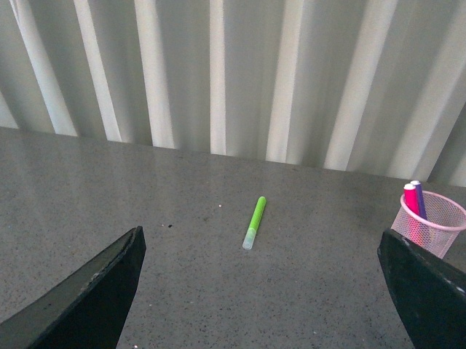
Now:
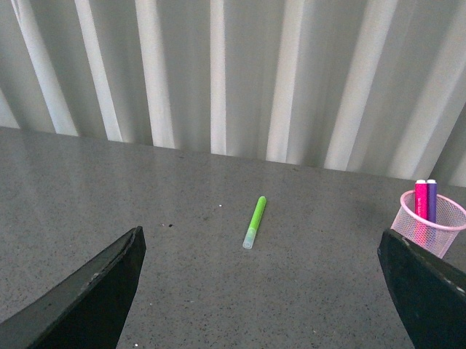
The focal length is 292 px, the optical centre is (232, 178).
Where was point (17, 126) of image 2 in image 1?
[16, 127]
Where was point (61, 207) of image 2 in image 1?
[60, 208]
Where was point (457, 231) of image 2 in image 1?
[458, 231]
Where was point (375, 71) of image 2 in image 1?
[375, 71]
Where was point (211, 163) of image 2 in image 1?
[211, 163]
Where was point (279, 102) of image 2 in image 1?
[279, 102]
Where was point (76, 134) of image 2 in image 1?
[76, 135]
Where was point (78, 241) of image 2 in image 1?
[77, 241]
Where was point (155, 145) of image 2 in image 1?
[154, 145]
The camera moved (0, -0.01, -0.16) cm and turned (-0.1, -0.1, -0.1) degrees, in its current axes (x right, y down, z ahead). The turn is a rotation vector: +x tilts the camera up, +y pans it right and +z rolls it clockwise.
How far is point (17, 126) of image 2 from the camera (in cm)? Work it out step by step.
In image 1: (16, 127)
Lens distortion: small
Corrected for the turn = (16, 127) rotated by (0.1, 0.1, 0.1) degrees = (17, 126)
Shift in x = 17 - 17 = 0 px, too small to triangulate
Depth by eye: about 82.4 cm
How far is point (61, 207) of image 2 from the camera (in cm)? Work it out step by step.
In image 1: (60, 208)
Lens distortion: small
Corrected for the turn = (60, 208) rotated by (0.1, 0.1, 0.1) degrees = (61, 207)
Shift in x = 61 - 61 = 0 px, too small to triangulate
Depth by eye: about 53.3 cm
